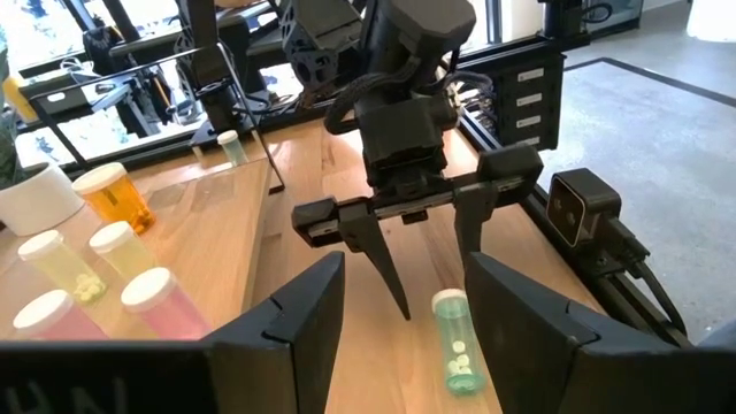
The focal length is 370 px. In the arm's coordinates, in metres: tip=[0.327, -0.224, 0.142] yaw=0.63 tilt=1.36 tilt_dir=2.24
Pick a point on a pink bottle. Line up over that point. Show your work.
Pink bottle: at (154, 298)
Going straight down, the gripper lands: below the picture
Offset right in the picture ~ -0.140 m
Offset up in the picture ~ 0.064 m
Picture right, in the arm's axes = (cos(yaw), sin(yaw)) = (cos(0.63), sin(0.63)) = (0.808, 0.589)
Picture up, in the arm's axes = (-sin(yaw), cos(yaw)) = (-0.589, 0.808)
Move = offset right * picture right + offset up * picture up = -0.140 * (0.808, 0.589) + 0.064 * (-0.589, 0.808) = (-0.151, -0.031) m
Goal = tip + move = (0.327, -0.224) + (-0.151, -0.031) = (0.176, -0.255) m
Distance to move = sqrt((-0.151)**2 + (-0.031)**2) = 0.154 m
Lined up before moving (within 0.02 m)? 0.154 >= 0.02, so no
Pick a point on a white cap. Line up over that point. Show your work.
White cap: at (50, 306)
Going straight down, the gripper lands: below the picture
Offset right in the picture ~ -0.208 m
Offset up in the picture ~ 0.069 m
Picture right, in the arm's axes = (cos(yaw), sin(yaw)) = (cos(0.63), sin(0.63)) = (0.808, 0.589)
Picture up, in the arm's axes = (-sin(yaw), cos(yaw)) = (-0.589, 0.808)
Move = offset right * picture right + offset up * picture up = -0.208 * (0.808, 0.589) + 0.069 * (-0.589, 0.808) = (-0.209, -0.067) m
Goal = tip + move = (0.327, -0.224) + (-0.209, -0.067) = (0.118, -0.291) m
Distance to move = sqrt((-0.209)**2 + (-0.067)**2) = 0.219 m
Lined up before moving (within 0.02 m)? 0.219 >= 0.02, so no
